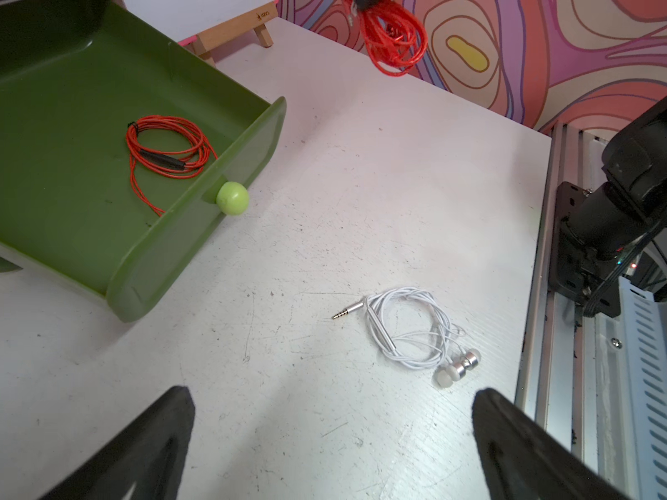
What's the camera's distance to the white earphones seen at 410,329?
Close to 25.3 centimeters.

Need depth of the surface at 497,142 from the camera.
That's 45.4 centimeters.

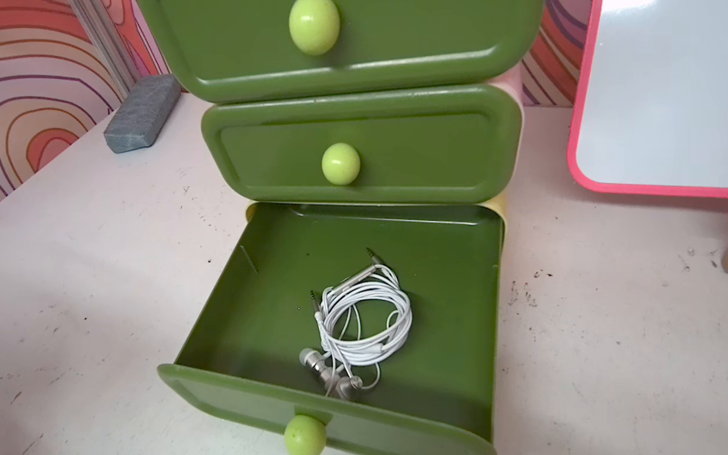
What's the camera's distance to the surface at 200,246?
Close to 40.0 centimeters.

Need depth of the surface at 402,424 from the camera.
That's 18.9 centimeters.

